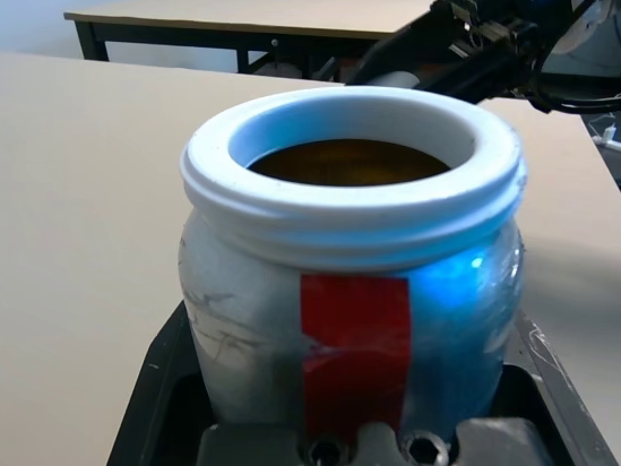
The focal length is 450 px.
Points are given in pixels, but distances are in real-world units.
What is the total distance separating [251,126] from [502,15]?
22.0 cm

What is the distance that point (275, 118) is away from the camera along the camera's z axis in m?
0.09

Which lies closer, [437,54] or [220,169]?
[220,169]

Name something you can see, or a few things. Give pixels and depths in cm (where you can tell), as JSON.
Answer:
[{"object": "red band", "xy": [356, 353]}, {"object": "bottle", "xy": [247, 315], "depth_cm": 6.3}]

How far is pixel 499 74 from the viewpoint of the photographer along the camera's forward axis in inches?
9.77

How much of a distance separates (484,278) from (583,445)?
2.9 centimetres

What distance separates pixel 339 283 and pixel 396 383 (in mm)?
17

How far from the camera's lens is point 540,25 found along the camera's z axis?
0.24 meters

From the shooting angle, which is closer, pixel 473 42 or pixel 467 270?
pixel 467 270

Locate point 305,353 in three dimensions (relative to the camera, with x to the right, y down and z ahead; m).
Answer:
(-0.001, 0.017, 0.061)

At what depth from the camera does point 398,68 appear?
27.6 cm

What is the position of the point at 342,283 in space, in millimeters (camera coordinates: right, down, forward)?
(4, 7, 60)

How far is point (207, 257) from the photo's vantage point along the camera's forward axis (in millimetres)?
67

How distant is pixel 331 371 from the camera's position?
2.40 inches

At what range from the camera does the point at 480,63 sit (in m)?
0.24

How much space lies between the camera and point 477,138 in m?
0.07

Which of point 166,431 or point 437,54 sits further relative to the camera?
point 437,54

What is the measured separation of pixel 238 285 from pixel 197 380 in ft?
0.09
